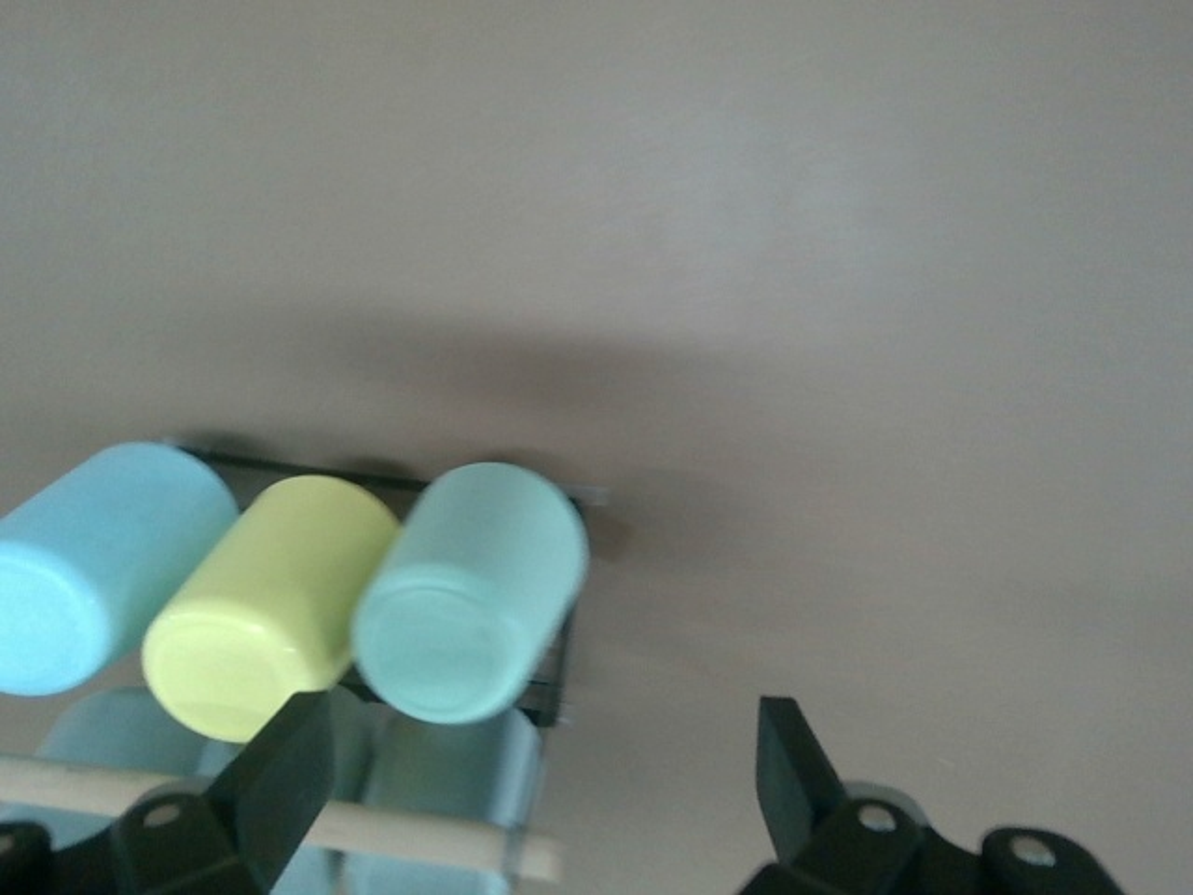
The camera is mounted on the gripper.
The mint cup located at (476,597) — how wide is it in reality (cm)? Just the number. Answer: 6.5
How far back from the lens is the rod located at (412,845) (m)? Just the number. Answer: 0.225
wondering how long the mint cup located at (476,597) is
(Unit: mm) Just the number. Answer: 103
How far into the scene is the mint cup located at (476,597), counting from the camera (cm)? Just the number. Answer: 22.5
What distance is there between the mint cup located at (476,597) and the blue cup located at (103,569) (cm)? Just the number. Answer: 12.7
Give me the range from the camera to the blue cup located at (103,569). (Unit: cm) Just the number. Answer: 23.7
